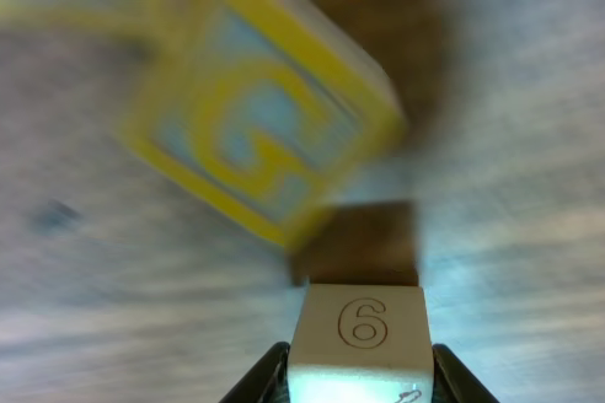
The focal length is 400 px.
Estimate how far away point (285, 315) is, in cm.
11.4
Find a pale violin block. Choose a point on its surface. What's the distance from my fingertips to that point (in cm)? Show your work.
Where the fingertips would meet: at (358, 366), depth ≈ 9.5 cm
Pale violin block: at (360, 358), depth ≈ 8.2 cm
Forward = object depth − fingertip depth = 8.2 − 9.5 = -1.3 cm
Right of the fingertips ≈ 0.1 cm
Down from the fingertips ≈ -0.6 cm
Distance = √(forward² + right² + down²) = √((-1.3)² + 0.1² + (-0.6)²) = 1.4 cm
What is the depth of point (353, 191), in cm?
9.5
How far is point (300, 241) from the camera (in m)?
0.101
